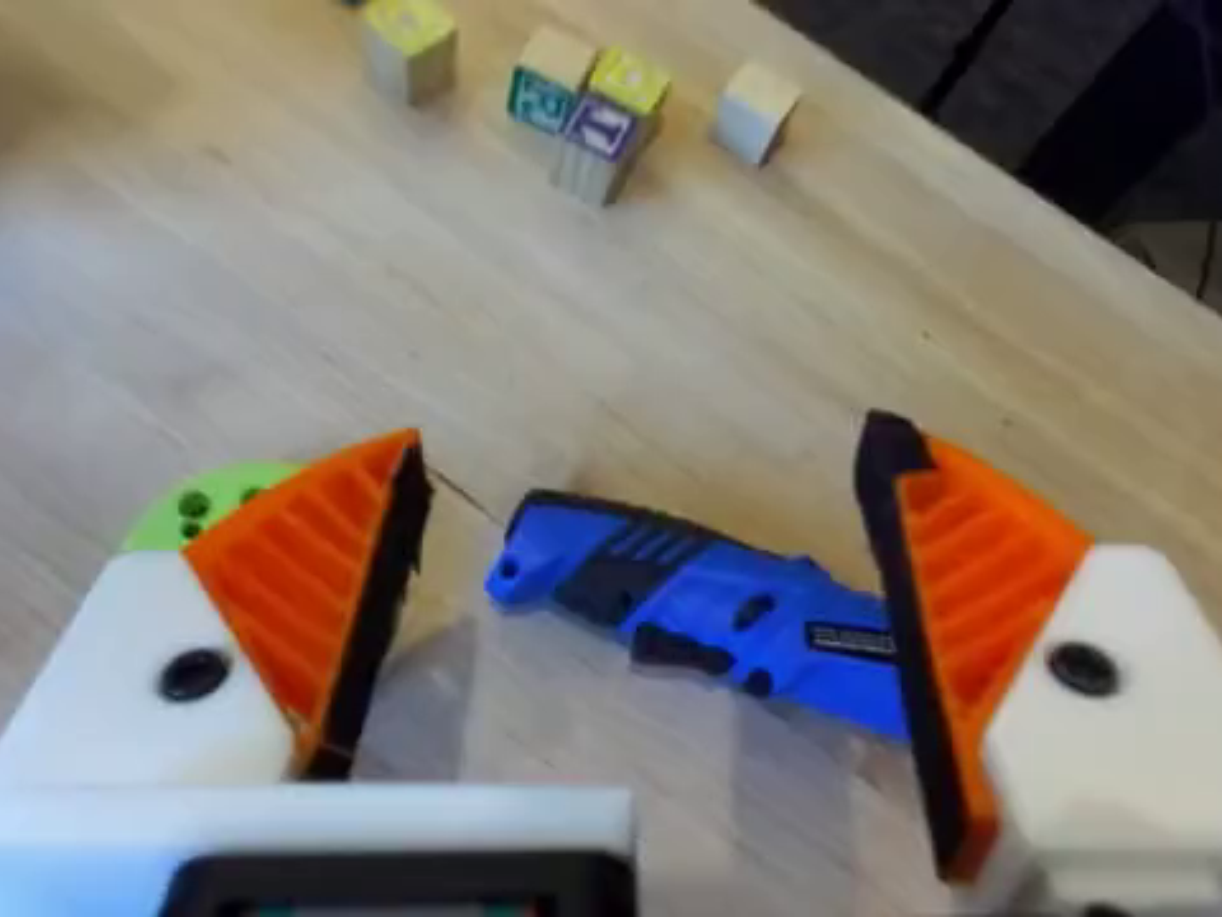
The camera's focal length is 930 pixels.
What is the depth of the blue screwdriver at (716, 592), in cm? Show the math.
Actual span: about 4.6 cm
Edge pixels: (693, 672), (733, 540)
Span in the image = sqrt((733 - 693)^2 + (672 - 540)^2) = 138 px
Depth = focal length * actual span / span in the image = 930 * 4.6 / 138 = 31.0 cm
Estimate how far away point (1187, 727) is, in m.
0.107
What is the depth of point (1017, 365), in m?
0.432
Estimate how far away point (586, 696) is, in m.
0.326
